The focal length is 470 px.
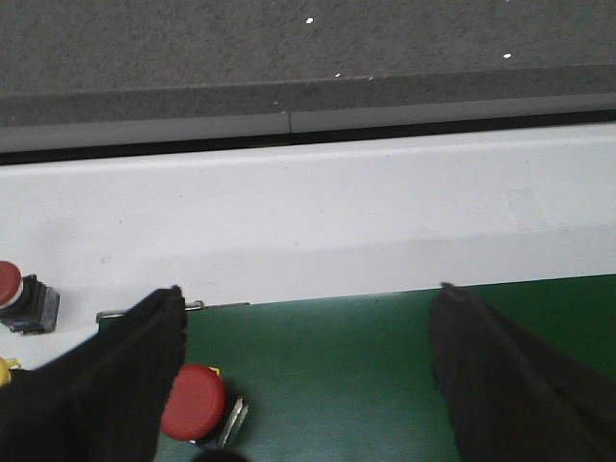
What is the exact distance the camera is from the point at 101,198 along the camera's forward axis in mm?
478

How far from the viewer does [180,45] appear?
45.0 centimetres

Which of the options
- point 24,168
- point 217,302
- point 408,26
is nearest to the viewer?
point 217,302

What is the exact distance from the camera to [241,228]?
457 millimetres

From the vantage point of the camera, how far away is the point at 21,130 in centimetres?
46.7

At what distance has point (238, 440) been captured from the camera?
305 mm

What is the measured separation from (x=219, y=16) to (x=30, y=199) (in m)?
0.26

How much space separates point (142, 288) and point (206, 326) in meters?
0.12

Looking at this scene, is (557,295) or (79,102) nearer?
(557,295)

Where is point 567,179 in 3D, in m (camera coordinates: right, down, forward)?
(0.264, -0.031, 0.487)

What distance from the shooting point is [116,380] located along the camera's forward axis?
8.0cm

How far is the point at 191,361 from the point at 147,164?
245 millimetres

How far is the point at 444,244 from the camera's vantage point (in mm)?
448

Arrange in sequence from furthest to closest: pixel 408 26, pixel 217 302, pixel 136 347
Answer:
pixel 408 26, pixel 217 302, pixel 136 347

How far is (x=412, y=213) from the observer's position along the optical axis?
1.529 feet

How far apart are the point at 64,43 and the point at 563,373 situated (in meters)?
0.50

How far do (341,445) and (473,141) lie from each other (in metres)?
0.34

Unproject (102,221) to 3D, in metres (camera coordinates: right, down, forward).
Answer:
(-0.202, 0.012, 0.464)

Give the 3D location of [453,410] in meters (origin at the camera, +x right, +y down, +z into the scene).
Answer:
(0.031, 0.043, 0.101)

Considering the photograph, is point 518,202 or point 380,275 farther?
point 518,202

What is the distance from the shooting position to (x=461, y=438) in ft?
0.32

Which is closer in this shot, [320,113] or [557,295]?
[557,295]

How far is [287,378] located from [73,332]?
20.5 cm
